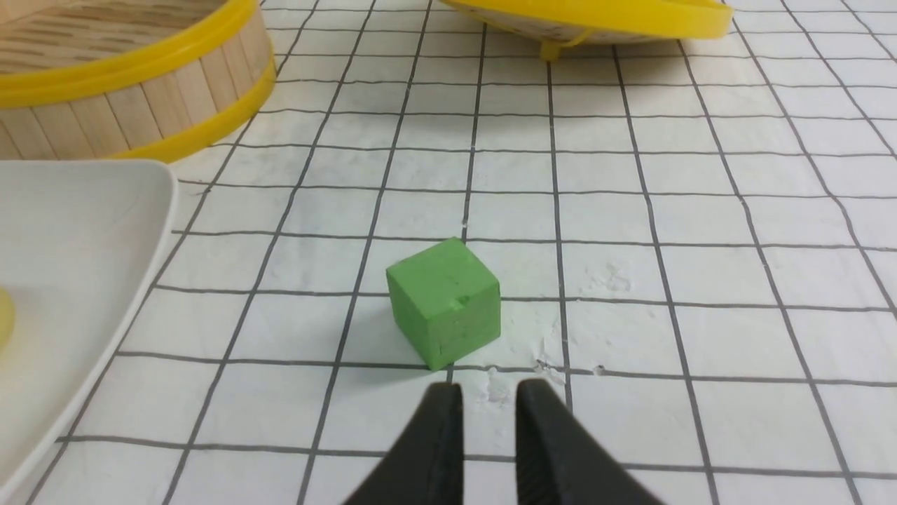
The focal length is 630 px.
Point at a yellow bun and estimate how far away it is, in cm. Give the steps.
Pixel: (8, 309)
Opposite edges: (7, 292), (7, 340)
Size in pixels = 340 - 292 = 48 px
True size ~ 2.0 cm
Depth = focal length * true size / size in pixels = 630 * 2.0 / 48 = 26.2 cm
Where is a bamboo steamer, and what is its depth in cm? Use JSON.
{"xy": [138, 76], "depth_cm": 34.1}
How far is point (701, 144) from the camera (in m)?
0.375
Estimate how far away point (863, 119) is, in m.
0.389
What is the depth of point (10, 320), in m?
0.260
